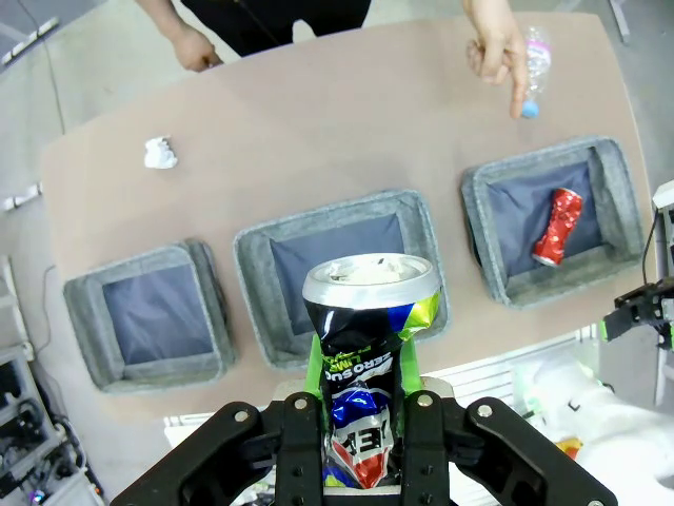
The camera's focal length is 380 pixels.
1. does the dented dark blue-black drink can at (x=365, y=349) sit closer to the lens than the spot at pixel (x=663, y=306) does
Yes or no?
yes
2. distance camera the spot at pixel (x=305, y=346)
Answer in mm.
619 millimeters
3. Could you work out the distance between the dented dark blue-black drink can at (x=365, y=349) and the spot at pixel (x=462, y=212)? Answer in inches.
20.4 inches
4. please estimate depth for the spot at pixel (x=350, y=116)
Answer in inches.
23.0 inches
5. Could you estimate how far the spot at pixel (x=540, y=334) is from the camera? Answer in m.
0.612 meters
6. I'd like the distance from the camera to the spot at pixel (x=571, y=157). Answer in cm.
55.7 centimeters
